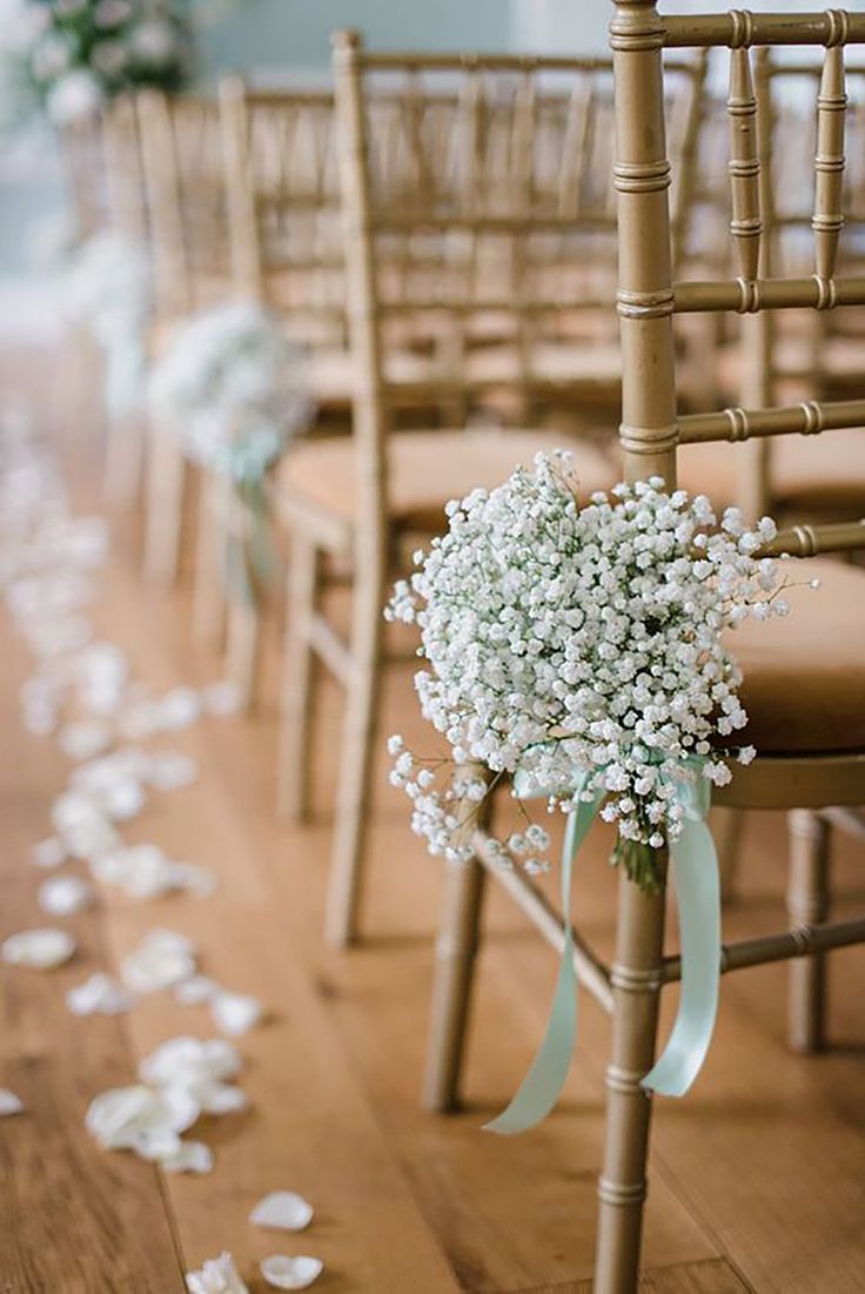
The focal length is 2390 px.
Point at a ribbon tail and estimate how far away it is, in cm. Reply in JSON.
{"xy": [561, 1011], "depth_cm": 172.0}
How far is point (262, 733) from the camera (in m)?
2.852
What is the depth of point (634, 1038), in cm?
166.8
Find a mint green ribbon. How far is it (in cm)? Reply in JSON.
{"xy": [691, 965], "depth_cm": 166.9}
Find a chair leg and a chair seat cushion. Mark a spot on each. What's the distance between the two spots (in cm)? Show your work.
Chair leg: at (356, 763), depth: about 223.7 cm
Chair seat cushion: at (428, 471), depth: about 223.6 cm
Gap across the image: about 28.1 cm
Depth gap = 223.7 - 223.6 = 0.1 cm
Straight-line distance = sqrt(gap across the image^2 + depth gap^2) = sqrt(28.1^2 + 0.1^2) = 28.1 cm
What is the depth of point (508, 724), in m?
1.526
